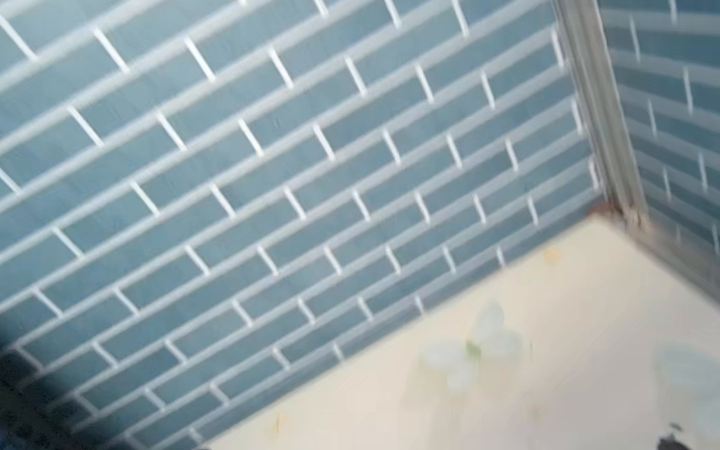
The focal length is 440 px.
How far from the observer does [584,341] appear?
1.288ft

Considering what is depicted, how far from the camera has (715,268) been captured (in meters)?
0.391

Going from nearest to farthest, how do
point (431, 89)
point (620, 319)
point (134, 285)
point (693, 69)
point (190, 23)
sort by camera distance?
point (693, 69) → point (620, 319) → point (190, 23) → point (431, 89) → point (134, 285)

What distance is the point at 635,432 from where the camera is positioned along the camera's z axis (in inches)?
12.36

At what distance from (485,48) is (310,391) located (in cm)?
42.9

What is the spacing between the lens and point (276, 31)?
1.404ft

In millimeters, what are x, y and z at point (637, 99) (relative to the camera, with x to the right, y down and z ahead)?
(283, -118, 408)

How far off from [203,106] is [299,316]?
25.1cm

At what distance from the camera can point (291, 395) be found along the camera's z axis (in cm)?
58.1

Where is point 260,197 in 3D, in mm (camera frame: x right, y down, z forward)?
(-103, -29, 496)

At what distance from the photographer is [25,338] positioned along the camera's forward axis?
0.535 metres

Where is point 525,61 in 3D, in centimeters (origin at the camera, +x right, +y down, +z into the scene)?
(18.5, -16.9, 46.0)

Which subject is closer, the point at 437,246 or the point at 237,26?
the point at 237,26

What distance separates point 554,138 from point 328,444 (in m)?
0.404

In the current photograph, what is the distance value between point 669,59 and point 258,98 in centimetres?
38.2

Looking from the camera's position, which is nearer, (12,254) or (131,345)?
(12,254)

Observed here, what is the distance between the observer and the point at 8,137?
1.479 ft

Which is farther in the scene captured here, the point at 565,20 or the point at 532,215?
the point at 532,215

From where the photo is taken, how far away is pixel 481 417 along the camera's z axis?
1.283ft

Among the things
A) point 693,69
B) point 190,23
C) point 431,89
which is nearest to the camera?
point 693,69

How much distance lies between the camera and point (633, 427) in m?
0.318

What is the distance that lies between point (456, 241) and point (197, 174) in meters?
0.300

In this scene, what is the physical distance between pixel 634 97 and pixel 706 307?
0.200 m
